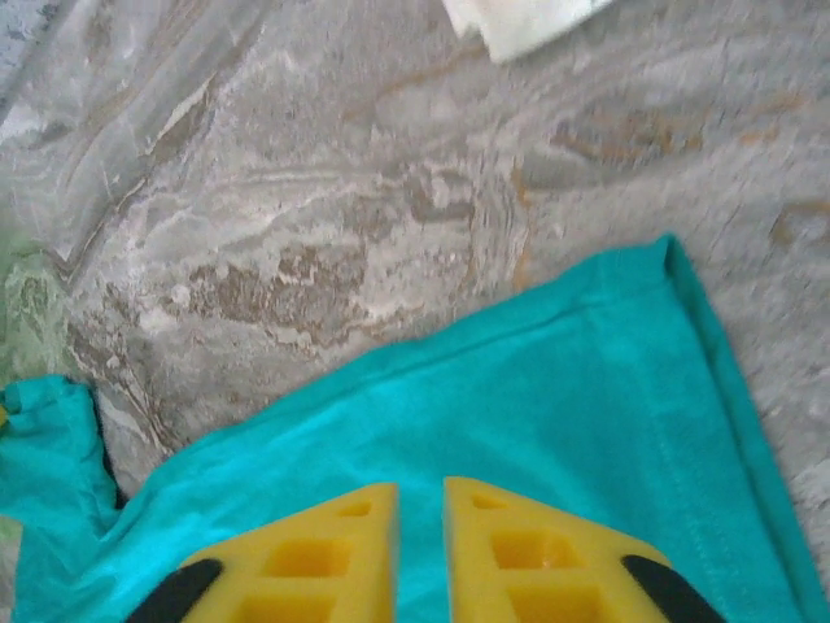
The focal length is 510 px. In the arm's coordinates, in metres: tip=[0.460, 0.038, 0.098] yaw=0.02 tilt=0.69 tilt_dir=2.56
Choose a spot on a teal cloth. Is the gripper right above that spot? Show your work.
Teal cloth: pixel (592, 396)
Where the gripper would land: (563, 407)
Gap right in the picture: about 0.009 m
Gap up in the picture: about 0.005 m
Picture right, in the arm's axes = (cos(yaw), sin(yaw)) = (cos(0.02), sin(0.02)) = (1.000, 0.020)
Picture up, in the arm's axes = (-sin(yaw), cos(yaw)) = (-0.020, 1.000)
Move = gap right * picture right + gap up * picture up = 0.009 * (1.000, 0.020) + 0.005 * (-0.020, 1.000) = (0.009, 0.005) m
New position = tip + move = (0.460, 0.038) + (0.009, 0.005) = (0.469, 0.043) m
Distance to move = sqrt(0.009^2 + 0.005^2) = 0.010 m
Lined up (within 0.02 m)? 0.010 < 0.02, so yes
